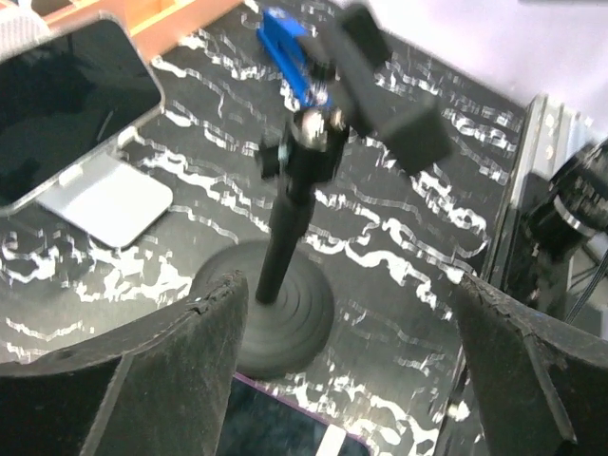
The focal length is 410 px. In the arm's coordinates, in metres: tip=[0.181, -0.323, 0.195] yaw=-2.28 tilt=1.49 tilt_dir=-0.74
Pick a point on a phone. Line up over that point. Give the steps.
Phone: pixel (58, 97)
Where the gripper would land: (275, 394)
Gap right in the picture ~ -0.172 m
Gap up in the picture ~ 0.153 m
Picture right, in the arm's axes = (cos(yaw), sin(yaw)) = (cos(-2.28), sin(-2.28)) = (-0.651, -0.759)
Picture up, in the arm's axes = (-sin(yaw), cos(yaw)) = (0.759, -0.651)
Move = gap right * picture right + gap up * picture up = -0.172 * (-0.651, -0.759) + 0.153 * (0.759, -0.651) = (0.228, 0.031) m
Goal = tip + move = (0.181, -0.323) + (0.228, 0.031) = (0.409, -0.292) m
Distance to move = sqrt(0.228**2 + 0.031**2) = 0.230 m
Lined up already (within 0.02 m)? 0.230 >= 0.02, so no
